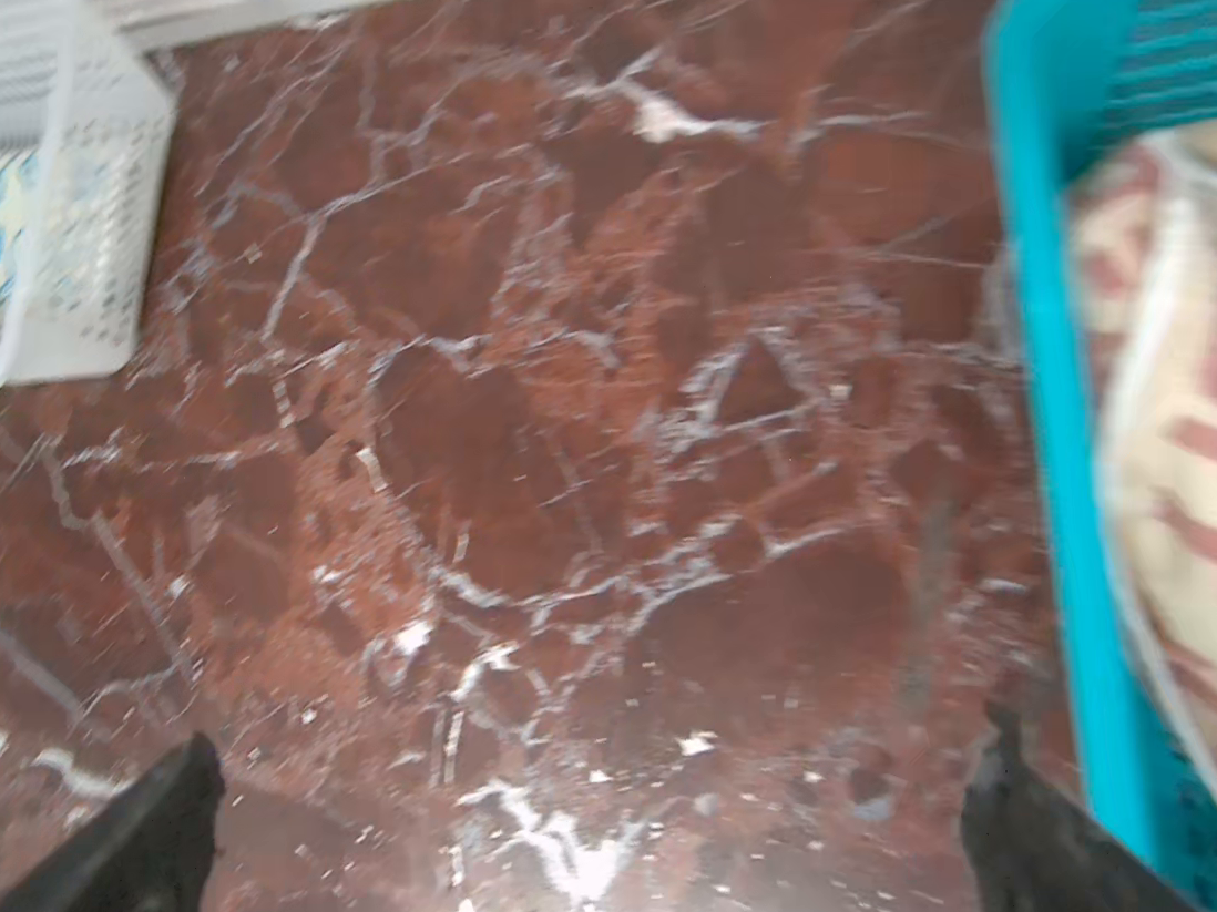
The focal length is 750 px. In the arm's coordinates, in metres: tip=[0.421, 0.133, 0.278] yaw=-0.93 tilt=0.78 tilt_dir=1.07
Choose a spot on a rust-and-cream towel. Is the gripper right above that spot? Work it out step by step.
Rust-and-cream towel: at (1200, 421)
Going straight down, the gripper lands at: (800, 605)
Offset right in the image ≈ 0.132 m
Offset up in the image ≈ 0.060 m
Image right, in the arm's axes = (cos(yaw), sin(yaw)) = (cos(-0.93), sin(-0.93)) = (0.598, -0.802)
Image up, in the arm's axes = (-sin(yaw), cos(yaw)) = (0.802, 0.598)
Move = offset right · image right + offset up · image up = 0.132 · (0.598, -0.802) + 0.060 · (0.802, 0.598) = (0.127, -0.070) m
New position = tip + move = (0.421, 0.133) + (0.127, -0.070) = (0.548, 0.063) m
Length of the move = √(0.127² + (-0.070)²) = 0.145 m
Lined up (within 0.02 m)? 0.145 ≥ 0.02, so no
